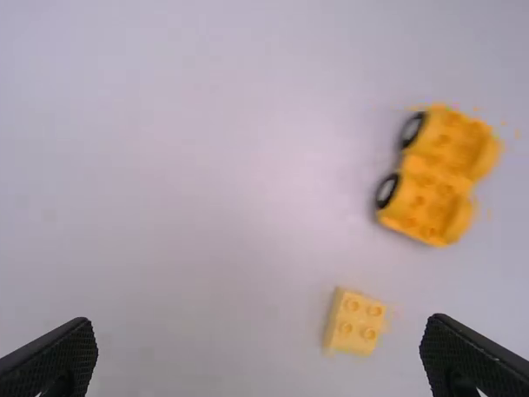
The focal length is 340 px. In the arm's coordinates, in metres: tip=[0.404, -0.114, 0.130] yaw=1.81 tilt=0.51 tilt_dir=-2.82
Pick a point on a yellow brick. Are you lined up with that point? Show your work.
Yellow brick: at (356, 320)
Where the gripper would land: (270, 269)
Error right in the picture ≈ 0.060 m
Error up in the picture ≈ -0.034 m
Picture right, in the arm's axes = (cos(yaw), sin(yaw)) = (cos(1.81), sin(1.81)) = (-0.237, 0.972)
Picture up, in the arm's axes = (-sin(yaw), cos(yaw)) = (-0.972, -0.237)
Move = error right * picture right + error up * picture up = 0.060 * (-0.237, 0.972) + (-0.034) * (-0.972, -0.237) = (0.019, 0.066) m
Goal = tip + move = (0.404, -0.114) + (0.019, 0.066) = (0.423, -0.048) m
Length of the move = sqrt(0.019^2 + 0.066^2) = 0.069 m
Lined up (within 0.02 m)? 0.069 >= 0.02, so no
